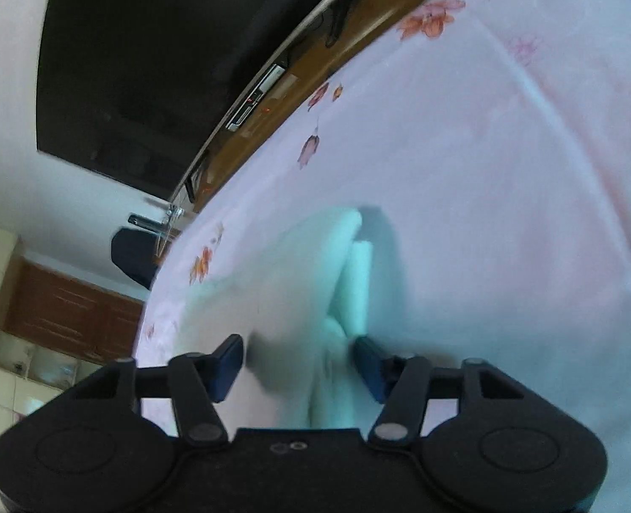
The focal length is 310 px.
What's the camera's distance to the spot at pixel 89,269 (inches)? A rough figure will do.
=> 94
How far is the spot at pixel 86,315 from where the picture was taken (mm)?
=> 2297
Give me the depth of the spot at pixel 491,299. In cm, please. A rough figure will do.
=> 10
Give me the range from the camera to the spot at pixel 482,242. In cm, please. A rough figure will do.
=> 11
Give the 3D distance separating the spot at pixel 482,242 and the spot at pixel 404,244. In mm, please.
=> 40
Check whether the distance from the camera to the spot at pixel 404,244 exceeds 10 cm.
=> Yes
